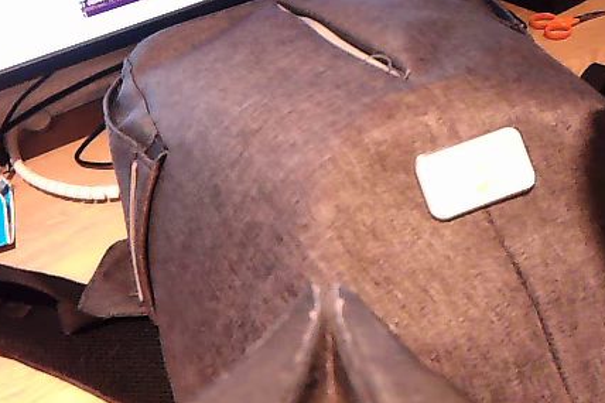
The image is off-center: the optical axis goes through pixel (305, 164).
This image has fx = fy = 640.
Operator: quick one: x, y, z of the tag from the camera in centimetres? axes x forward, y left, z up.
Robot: 27.4, -6.9, -0.5
